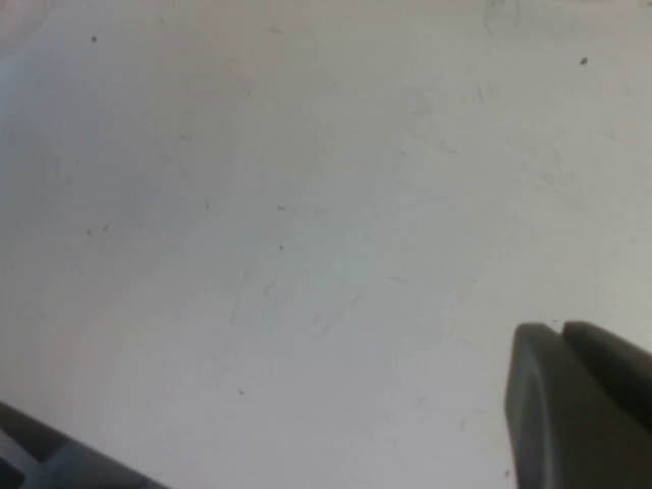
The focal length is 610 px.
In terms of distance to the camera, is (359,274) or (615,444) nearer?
(615,444)

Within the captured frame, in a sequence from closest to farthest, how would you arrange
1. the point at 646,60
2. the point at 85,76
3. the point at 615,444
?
the point at 615,444
the point at 646,60
the point at 85,76

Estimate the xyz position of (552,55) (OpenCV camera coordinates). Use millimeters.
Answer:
(132, -110, 346)

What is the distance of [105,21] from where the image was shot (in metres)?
0.38

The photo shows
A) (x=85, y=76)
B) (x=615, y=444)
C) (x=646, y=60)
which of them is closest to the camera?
(x=615, y=444)

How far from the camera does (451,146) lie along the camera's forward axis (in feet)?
1.16

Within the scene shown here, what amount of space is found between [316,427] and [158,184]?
0.17 m

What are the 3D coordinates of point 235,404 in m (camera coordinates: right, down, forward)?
(-0.048, 0.091, 0.362)

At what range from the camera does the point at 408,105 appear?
356mm

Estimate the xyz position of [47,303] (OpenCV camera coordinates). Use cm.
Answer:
(-16.6, 3.2, 38.1)

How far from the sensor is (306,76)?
36.4 cm

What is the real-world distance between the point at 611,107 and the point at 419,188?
0.372ft

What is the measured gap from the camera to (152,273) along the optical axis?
37.3cm

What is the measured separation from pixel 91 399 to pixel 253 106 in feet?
0.67

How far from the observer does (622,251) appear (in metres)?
0.34

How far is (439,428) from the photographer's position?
34.8 centimetres

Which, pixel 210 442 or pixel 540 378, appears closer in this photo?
pixel 540 378

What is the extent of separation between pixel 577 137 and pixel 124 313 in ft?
0.93

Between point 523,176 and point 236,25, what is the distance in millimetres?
190

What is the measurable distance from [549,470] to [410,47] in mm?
321

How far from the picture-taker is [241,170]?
36.8 cm

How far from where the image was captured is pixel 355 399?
0.35 metres
